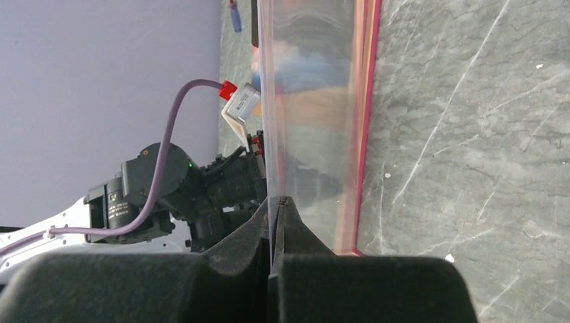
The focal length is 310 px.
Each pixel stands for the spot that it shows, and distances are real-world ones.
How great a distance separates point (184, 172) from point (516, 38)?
0.303 metres

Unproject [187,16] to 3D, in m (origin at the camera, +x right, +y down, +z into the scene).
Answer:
(-0.244, -0.365, 0.777)

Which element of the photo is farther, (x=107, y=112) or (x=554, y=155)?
(x=107, y=112)

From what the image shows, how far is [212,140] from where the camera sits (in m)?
0.870

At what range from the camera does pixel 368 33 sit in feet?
1.234

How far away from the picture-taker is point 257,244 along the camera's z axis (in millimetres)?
83

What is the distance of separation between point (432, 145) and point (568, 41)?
127 mm

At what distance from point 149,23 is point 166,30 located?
3.9 centimetres

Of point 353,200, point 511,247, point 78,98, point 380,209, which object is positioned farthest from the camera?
point 78,98

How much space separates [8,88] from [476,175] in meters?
0.839

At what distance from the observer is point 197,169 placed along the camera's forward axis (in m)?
0.333

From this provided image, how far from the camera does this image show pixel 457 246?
28.6cm

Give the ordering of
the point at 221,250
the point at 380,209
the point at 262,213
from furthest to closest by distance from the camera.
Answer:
1. the point at 380,209
2. the point at 262,213
3. the point at 221,250

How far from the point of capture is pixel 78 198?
740mm

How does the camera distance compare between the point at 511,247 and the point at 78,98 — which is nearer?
the point at 511,247

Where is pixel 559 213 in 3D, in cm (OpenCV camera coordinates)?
(20.0, 3.8, 21.8)

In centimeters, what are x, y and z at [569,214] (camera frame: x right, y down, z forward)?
(20.3, 3.8, 21.3)

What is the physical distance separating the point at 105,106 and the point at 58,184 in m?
0.207

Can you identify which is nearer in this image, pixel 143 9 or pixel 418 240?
pixel 418 240

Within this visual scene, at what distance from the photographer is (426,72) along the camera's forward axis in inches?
11.99

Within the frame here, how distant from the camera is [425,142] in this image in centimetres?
31.0

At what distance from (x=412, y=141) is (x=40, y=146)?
30.03 inches

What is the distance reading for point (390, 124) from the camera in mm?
347
